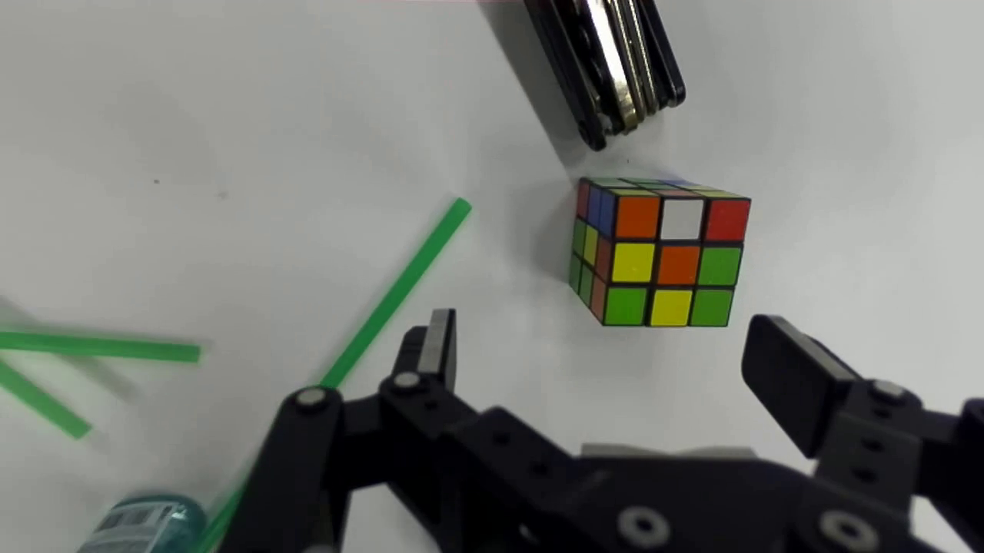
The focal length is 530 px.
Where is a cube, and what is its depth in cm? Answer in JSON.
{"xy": [657, 252], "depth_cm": 19.9}
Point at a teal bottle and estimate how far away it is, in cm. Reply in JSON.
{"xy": [151, 523], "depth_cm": 26.1}
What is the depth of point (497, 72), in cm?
22.9
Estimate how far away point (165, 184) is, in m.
0.23
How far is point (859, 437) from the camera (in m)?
0.09
